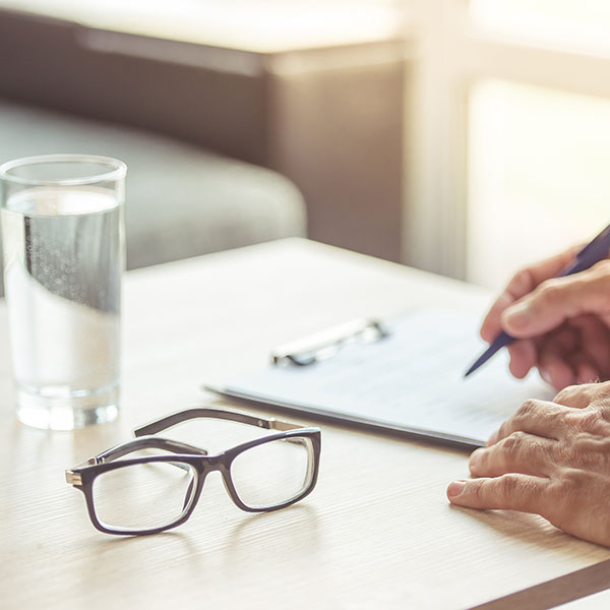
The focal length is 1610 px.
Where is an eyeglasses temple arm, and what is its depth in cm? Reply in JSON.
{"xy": [212, 414], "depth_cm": 93.6}
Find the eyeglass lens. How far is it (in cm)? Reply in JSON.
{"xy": [142, 495], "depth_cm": 87.4}
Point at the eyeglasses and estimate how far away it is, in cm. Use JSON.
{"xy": [188, 471], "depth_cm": 90.6}
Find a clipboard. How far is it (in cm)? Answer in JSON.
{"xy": [393, 379], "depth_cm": 103.3}
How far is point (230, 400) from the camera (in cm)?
102.0
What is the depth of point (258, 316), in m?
1.189
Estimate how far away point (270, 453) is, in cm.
92.2
